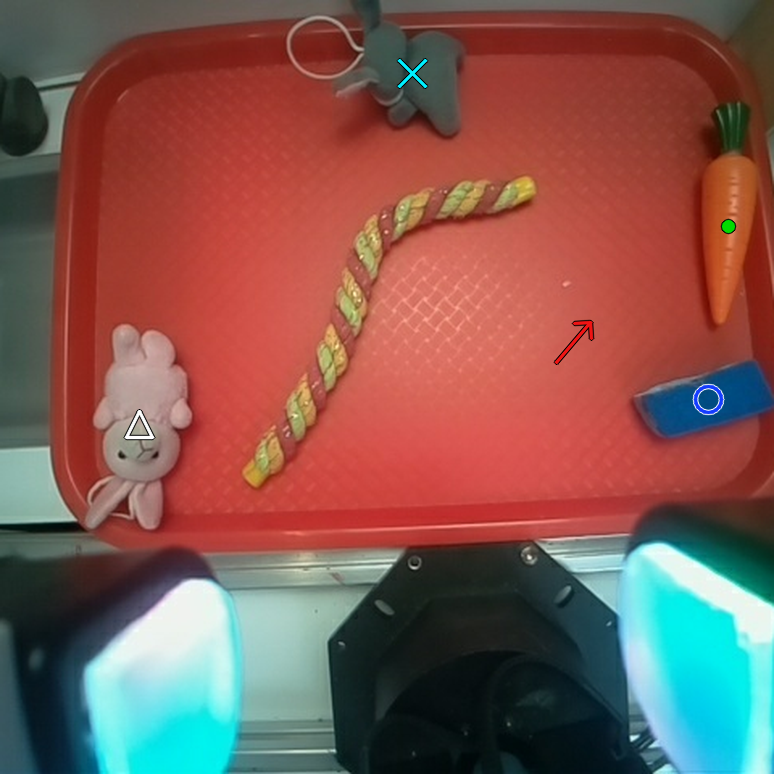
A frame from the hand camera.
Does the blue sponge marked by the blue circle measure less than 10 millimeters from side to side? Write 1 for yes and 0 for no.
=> 0
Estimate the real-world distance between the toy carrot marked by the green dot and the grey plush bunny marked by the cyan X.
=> The distance is about 192 millimeters.
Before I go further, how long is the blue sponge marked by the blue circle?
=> 71 millimeters, roughly.
